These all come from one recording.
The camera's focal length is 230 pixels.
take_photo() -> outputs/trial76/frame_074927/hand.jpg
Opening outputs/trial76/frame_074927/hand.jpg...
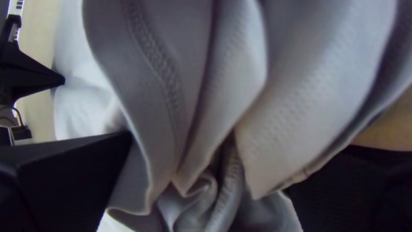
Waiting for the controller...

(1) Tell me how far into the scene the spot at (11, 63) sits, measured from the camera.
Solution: 18.0 centimeters
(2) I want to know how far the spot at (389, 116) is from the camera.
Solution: 7.6 centimeters
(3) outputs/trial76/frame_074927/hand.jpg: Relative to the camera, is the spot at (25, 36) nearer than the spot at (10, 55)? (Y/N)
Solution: N
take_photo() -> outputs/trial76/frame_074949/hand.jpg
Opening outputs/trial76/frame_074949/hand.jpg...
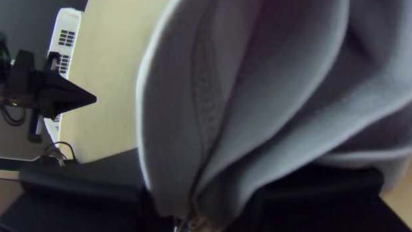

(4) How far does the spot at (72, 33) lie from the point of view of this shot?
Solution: 94.4 centimeters
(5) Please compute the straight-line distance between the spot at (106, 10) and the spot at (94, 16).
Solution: 8.6 centimeters
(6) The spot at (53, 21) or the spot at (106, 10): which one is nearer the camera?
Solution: The spot at (106, 10)
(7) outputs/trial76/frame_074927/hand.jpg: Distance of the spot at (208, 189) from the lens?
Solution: 9.5 centimeters
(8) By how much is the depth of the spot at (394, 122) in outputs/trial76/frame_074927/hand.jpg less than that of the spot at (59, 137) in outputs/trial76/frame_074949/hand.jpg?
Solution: 69.1 centimeters
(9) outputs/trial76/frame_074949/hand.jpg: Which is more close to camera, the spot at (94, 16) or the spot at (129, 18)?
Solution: The spot at (129, 18)
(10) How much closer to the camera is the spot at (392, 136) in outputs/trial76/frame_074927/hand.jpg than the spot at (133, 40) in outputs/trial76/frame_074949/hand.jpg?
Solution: 32.8 centimeters
